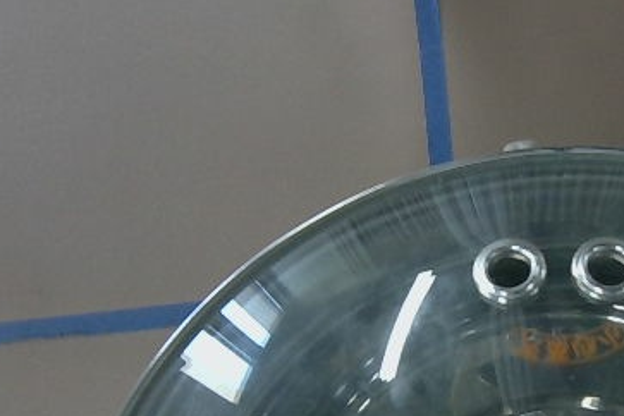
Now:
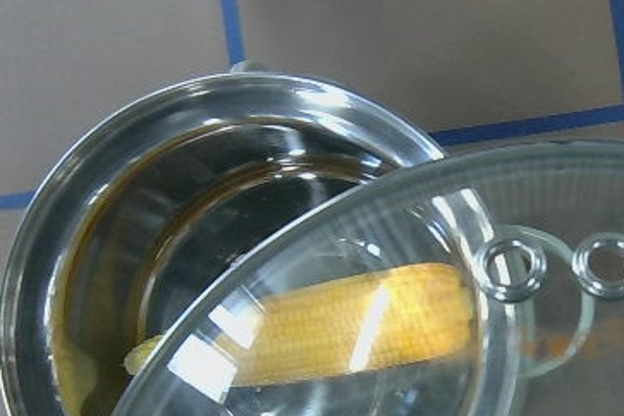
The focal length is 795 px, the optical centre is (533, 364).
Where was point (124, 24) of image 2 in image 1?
[276, 89]
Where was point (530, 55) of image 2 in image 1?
out of view
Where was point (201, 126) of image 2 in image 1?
hidden
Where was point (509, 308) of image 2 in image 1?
out of view
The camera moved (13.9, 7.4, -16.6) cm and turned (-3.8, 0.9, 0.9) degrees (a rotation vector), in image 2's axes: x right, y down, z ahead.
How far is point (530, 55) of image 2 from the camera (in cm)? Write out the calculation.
Same point in image 1: out of view, so can't triangulate
Depth by eye ≈ 49.4 cm
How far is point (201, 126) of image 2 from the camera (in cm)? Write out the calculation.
Same point in image 1: hidden, so can't triangulate
Depth by eye ≈ 38.4 cm
